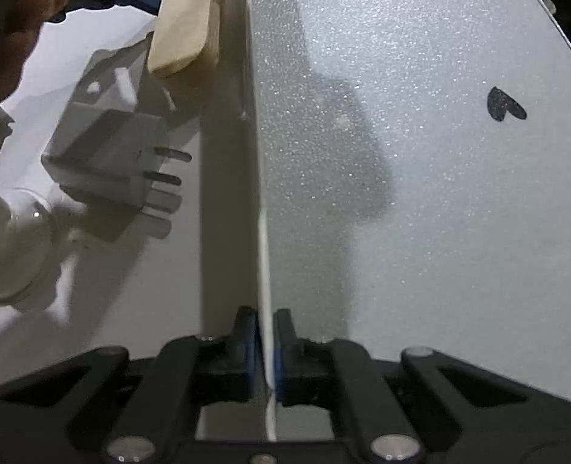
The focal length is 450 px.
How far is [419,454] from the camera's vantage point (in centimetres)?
5.4

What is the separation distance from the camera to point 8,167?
7.47 inches

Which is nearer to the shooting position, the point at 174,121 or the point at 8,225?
the point at 8,225

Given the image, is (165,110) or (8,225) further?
(165,110)

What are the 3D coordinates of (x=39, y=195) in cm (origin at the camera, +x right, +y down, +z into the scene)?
(-11.3, -1.6, 18.4)

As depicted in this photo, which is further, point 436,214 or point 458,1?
point 458,1

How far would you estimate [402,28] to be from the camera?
0.245 metres

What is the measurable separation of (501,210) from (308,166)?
0.095 m

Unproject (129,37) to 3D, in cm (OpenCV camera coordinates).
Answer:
(-8.9, -11.1, 22.9)

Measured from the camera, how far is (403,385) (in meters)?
0.080

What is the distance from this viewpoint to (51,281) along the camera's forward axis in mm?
169

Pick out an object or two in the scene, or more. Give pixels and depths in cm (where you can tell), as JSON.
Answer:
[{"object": "white knob", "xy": [6, 258], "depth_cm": 15.9}, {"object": "white plug", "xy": [112, 158], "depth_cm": 16.9}, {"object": "stick", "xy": [185, 28]}, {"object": "desk", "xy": [439, 91], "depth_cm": 22.5}, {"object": "tray", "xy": [257, 127]}]

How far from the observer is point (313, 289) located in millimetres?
177

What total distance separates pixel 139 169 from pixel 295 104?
85 mm

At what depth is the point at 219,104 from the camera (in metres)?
0.211

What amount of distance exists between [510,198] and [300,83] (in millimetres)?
120

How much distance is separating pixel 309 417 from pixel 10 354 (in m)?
0.121

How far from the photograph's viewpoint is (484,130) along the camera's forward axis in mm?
216
